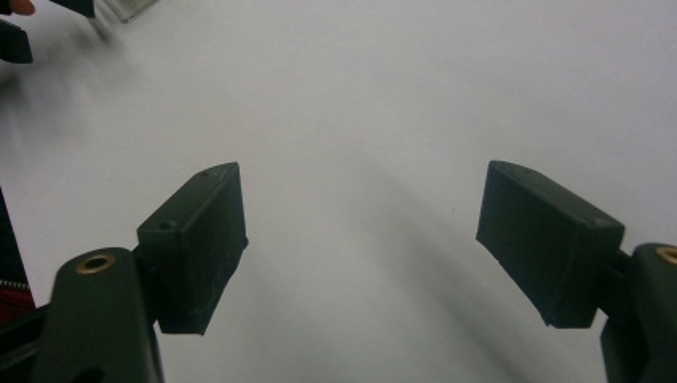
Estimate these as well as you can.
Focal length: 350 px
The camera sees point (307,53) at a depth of 22 centimetres.
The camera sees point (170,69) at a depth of 26 centimetres.
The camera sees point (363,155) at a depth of 18 centimetres.
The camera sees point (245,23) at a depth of 26 centimetres.
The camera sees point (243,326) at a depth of 15 centimetres.
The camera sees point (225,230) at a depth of 9 centimetres.
